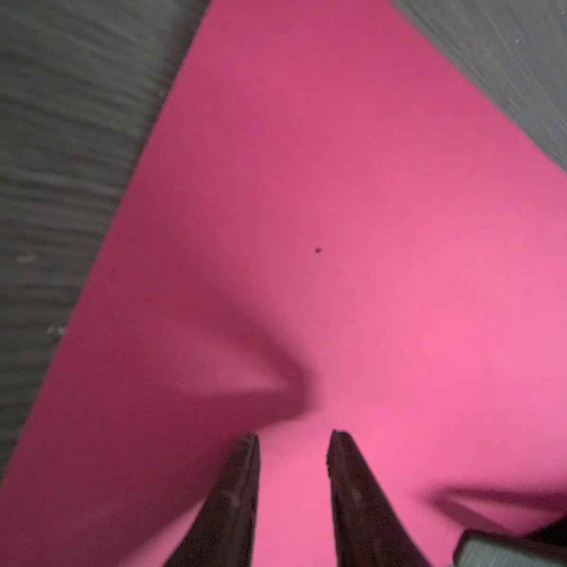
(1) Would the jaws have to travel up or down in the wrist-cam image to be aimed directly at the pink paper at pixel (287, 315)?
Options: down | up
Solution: up
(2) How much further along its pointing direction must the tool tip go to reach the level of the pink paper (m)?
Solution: 0.014 meters
